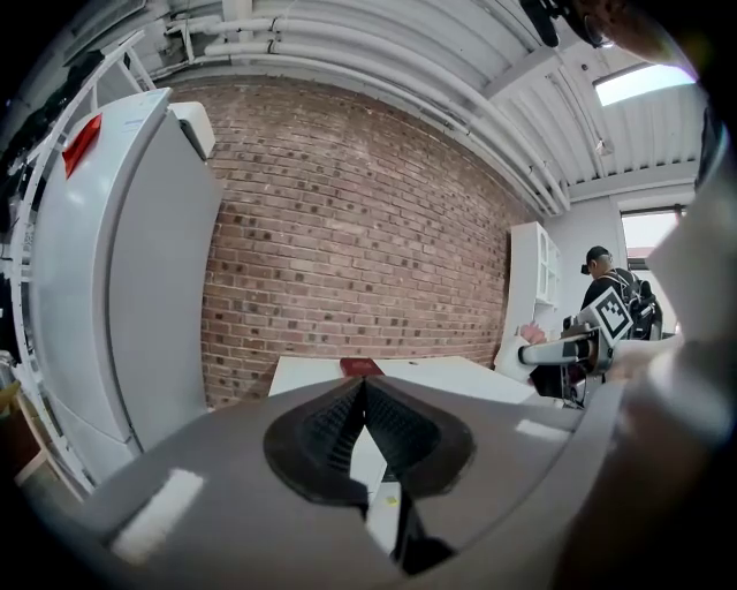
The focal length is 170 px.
Q1. Estimate the camera's range to point (523, 348). (in cm) Just the number.
A1. 17.4

Q2. Tell me if point (252, 168) is farther away than point (466, 355).
A2. no

Q3. Where along the depth axis is the brick wall at pixel (347, 254), counting from the camera in cm? Just the number.
A3. 88.8

Q4. What is the depth value of point (304, 320) in cm? Just the number.
A4. 83.1

